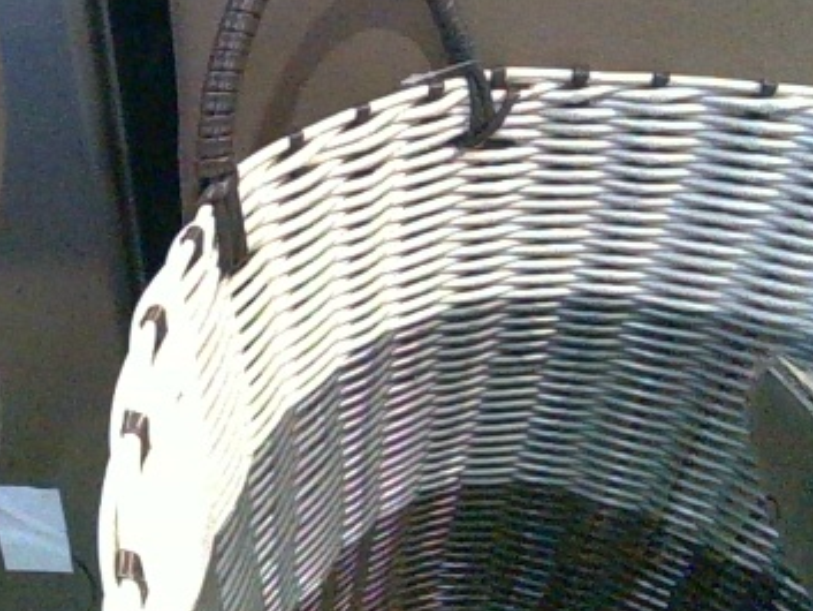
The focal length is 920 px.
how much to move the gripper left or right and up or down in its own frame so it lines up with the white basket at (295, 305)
0.1 centimetres right, 16.5 centimetres down
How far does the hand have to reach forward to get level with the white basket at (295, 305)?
About 22.3 centimetres
